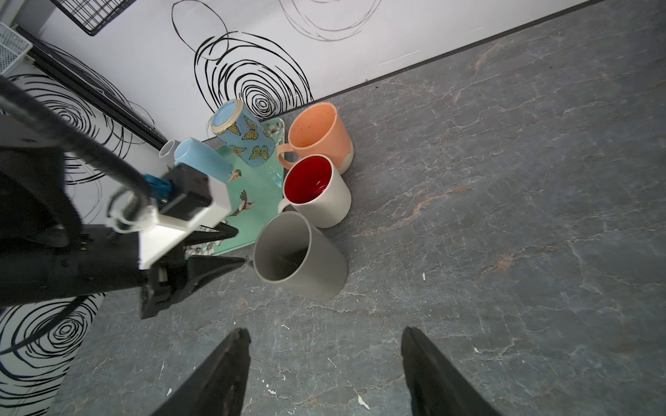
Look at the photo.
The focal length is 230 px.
TCP to the grey mug @ [313, 256] along tool axis (inches): 6
tool tip to the white mug @ [315, 172] along axis (inches): 12
the white mug @ [315, 172] horizontal side vs hand: left
the grey mug @ [313, 256] left/right of gripper: left
